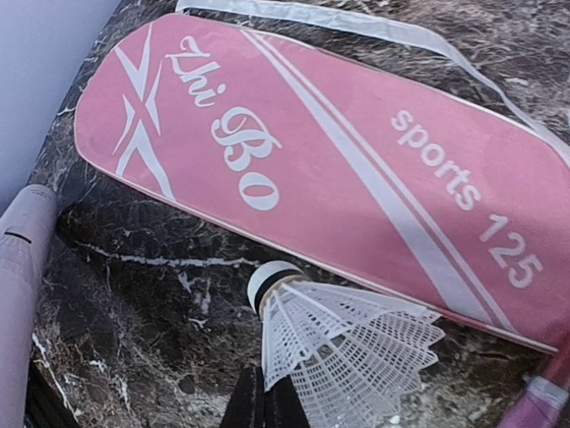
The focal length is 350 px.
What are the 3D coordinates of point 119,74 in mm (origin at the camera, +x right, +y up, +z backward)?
(-222, 188, -408)

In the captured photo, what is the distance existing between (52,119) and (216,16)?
439 millimetres

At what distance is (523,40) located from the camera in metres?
0.19

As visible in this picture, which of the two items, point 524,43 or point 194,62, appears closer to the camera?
point 524,43

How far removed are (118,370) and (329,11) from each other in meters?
0.37

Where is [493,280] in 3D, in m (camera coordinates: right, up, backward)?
(0.112, -0.036, -0.163)

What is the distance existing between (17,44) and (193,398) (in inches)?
25.83

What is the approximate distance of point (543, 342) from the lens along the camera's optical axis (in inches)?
5.53

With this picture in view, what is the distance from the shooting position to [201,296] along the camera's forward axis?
25.4 cm

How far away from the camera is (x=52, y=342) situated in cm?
33.2

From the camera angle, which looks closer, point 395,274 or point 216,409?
point 395,274

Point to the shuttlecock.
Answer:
(349, 350)

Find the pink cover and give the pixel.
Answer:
(333, 173)

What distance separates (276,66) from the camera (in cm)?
27.4

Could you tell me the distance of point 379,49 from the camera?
0.811 ft

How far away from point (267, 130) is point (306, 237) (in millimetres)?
89

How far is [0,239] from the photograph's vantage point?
0.21 metres

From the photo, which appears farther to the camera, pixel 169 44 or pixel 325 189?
pixel 169 44

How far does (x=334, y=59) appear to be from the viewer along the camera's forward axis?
0.773ft
